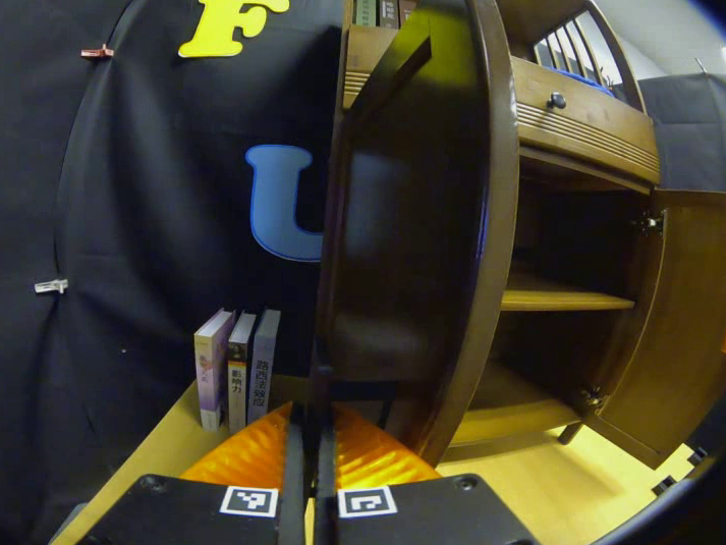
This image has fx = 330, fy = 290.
The surface at (x=295, y=310) and the surface at (x=280, y=243) are 20.1 centimeters apart.
Seen from the camera, the surface at (x=295, y=310) lies at a depth of 83.2 centimeters.
The depth of the surface at (x=81, y=331) is 64.5 centimeters.
The surface at (x=545, y=384) sits 67.8 centimeters from the camera.
From the viewpoint of this photo, the surface at (x=309, y=323) is 84.7 centimeters away.
